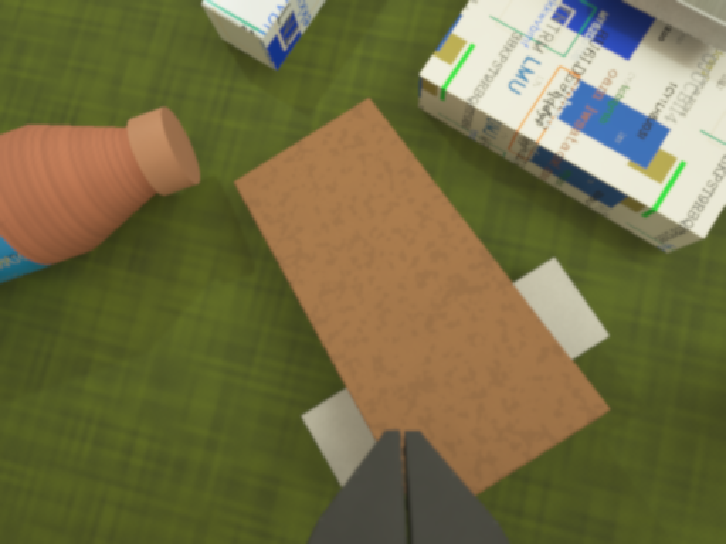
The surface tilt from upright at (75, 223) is 26 degrees.
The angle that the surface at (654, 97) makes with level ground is 0 degrees.
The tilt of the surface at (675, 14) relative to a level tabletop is 64 degrees.
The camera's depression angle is 80 degrees.
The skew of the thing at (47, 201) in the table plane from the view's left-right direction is 19 degrees.
